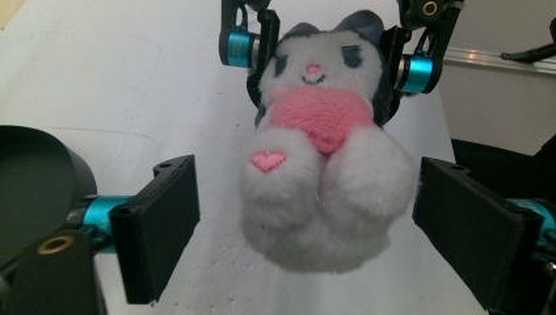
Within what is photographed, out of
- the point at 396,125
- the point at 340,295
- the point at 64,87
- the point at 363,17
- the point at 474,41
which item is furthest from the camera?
the point at 474,41

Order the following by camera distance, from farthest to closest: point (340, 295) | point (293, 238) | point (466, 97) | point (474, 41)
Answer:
point (474, 41)
point (466, 97)
point (340, 295)
point (293, 238)

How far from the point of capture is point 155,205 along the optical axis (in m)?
0.087

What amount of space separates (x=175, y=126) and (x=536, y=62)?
1.428 meters

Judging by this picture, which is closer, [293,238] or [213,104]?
[293,238]

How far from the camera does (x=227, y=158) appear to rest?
25.5cm

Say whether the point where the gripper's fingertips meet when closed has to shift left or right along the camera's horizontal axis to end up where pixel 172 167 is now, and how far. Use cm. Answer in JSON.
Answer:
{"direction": "left", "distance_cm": 5.1}

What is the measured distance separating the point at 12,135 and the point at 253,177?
292 mm

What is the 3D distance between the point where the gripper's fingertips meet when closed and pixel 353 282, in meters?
0.133

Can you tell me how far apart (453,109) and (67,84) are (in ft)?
3.701

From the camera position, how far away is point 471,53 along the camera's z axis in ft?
3.644

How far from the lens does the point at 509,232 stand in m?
0.071

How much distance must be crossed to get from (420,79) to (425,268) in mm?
169

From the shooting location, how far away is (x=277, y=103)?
70 millimetres

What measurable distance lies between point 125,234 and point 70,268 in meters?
0.015

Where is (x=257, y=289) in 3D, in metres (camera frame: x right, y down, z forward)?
(-0.015, 0.095, 0.205)

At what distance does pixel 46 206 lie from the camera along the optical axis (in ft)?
0.767

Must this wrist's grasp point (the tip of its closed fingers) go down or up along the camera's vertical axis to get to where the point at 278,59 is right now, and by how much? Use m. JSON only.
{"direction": "up", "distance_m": 0.039}

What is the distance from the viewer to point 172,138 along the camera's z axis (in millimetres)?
265

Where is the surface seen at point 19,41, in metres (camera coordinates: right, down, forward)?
(-0.299, -0.134, 0.327)

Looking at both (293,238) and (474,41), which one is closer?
(293,238)

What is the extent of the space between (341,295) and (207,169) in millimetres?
146

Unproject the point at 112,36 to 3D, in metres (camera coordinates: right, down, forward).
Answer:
(-0.194, -0.142, 0.330)

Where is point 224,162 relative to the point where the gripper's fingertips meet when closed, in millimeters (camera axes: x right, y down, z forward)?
(-57, -4, 140)

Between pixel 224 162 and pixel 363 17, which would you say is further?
pixel 224 162

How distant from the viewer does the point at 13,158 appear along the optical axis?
25.4 cm

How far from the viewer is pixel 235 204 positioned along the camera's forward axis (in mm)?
235
